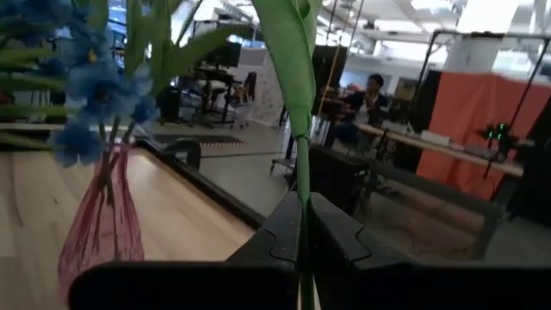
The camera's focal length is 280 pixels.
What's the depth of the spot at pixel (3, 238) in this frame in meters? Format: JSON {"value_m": 0.29}
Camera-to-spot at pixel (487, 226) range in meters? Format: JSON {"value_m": 2.09}
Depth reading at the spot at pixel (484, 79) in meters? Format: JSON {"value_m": 2.72}
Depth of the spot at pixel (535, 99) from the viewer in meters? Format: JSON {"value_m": 2.49}
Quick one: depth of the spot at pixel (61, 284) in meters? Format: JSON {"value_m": 0.23}
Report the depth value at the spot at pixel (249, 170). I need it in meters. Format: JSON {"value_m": 3.17}
